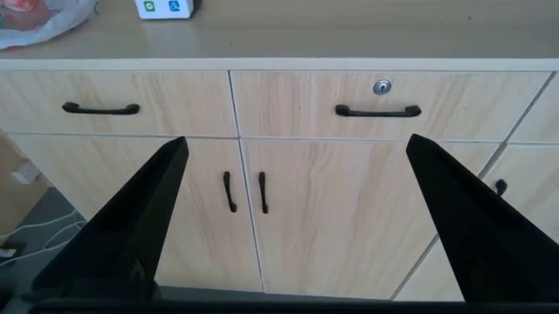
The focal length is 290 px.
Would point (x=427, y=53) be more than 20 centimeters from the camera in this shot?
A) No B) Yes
B
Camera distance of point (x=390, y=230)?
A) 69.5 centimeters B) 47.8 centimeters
A
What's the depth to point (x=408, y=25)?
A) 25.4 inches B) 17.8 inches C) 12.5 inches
B
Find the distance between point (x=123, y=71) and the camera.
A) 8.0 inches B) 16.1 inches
B
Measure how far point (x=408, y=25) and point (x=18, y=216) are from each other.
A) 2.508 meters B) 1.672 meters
B
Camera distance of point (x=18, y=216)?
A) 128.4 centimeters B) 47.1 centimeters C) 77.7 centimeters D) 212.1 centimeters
A
